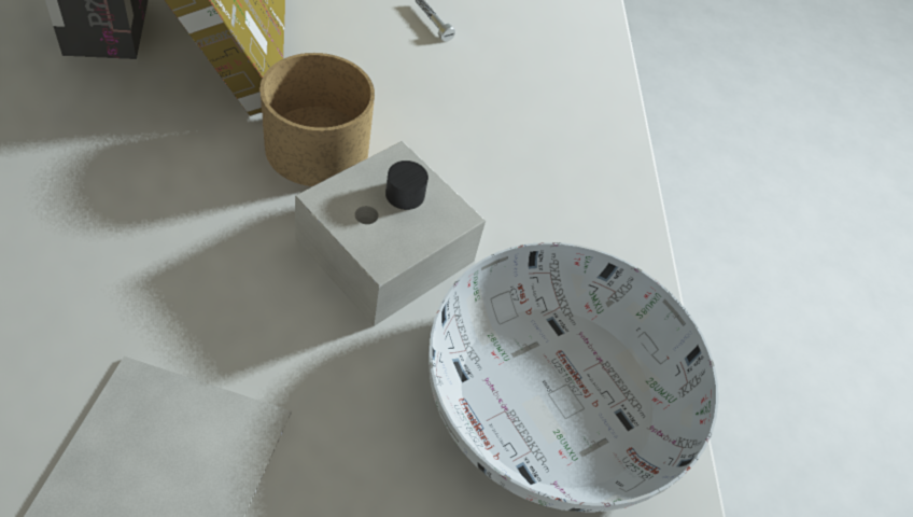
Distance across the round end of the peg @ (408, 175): 2.1cm
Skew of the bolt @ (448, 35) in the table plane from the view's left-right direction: 58°
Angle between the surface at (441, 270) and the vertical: 0°
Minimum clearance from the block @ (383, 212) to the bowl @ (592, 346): 1.8cm
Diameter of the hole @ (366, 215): 1.2cm
